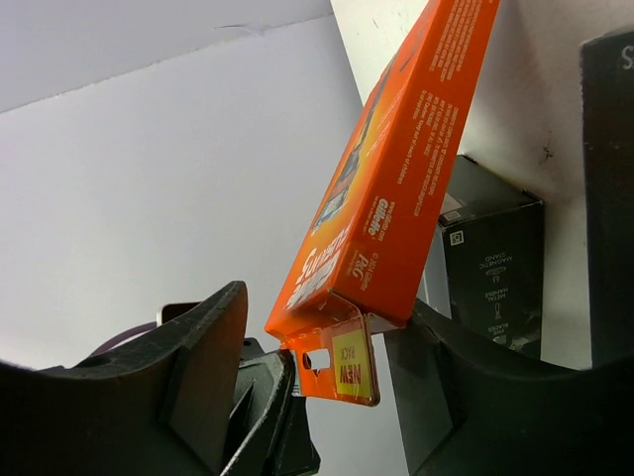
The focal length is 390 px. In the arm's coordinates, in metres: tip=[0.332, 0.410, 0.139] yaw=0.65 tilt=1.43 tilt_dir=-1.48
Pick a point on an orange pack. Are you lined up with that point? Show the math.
Orange pack: pixel (353, 280)
Spot straight below the gripper: (307, 285)
Gap right in the picture ~ -0.015 m (as if seen from straight overhead; perspective puts the point's pixel right of the landing spot)
Gap up in the picture ~ 0.039 m
Picture right, in the arm's axes = (cos(yaw), sin(yaw)) = (cos(0.65), sin(0.65)) = (0.796, 0.605)
Picture up, in the arm's axes = (-sin(yaw), cos(yaw)) = (-0.605, 0.796)
Move = gap right * picture right + gap up * picture up = -0.015 * (0.796, 0.605) + 0.039 * (-0.605, 0.796) = (-0.036, 0.022) m
New position = tip + move = (0.332, 0.410) + (-0.036, 0.022) = (0.296, 0.432) m
Distance to move = sqrt((-0.036)**2 + 0.022**2) = 0.042 m
Lined up (within 0.02 m)? 0.042 >= 0.02, so no
